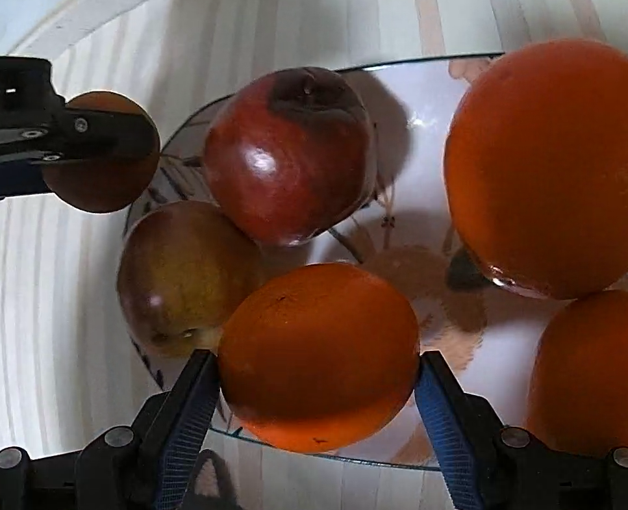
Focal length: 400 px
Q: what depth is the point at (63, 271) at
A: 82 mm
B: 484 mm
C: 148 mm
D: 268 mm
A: D: 268 mm
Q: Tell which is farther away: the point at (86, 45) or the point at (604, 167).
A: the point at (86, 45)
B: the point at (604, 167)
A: A: the point at (86, 45)
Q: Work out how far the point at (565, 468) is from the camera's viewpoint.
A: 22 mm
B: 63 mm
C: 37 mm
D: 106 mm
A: B: 63 mm
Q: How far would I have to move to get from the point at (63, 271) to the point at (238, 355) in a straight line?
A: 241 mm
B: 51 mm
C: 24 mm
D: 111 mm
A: A: 241 mm
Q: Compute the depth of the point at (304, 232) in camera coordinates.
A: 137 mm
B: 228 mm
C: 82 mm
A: A: 137 mm
